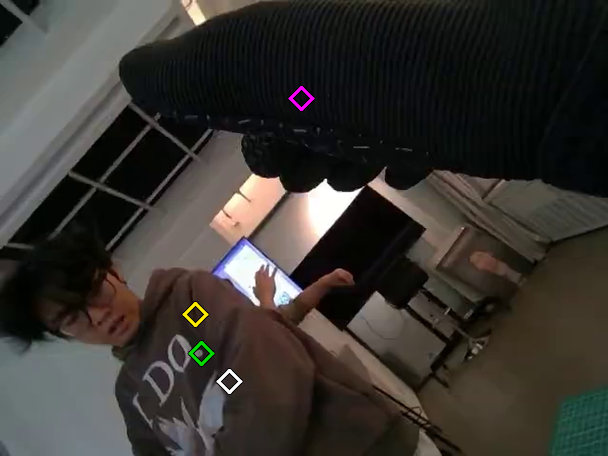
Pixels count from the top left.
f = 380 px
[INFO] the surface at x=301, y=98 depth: 7.0 cm
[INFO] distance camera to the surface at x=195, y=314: 70.7 cm
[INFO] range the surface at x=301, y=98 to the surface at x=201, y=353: 68.1 cm
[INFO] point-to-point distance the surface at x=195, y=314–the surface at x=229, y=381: 15.9 cm
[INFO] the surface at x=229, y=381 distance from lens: 59.8 cm
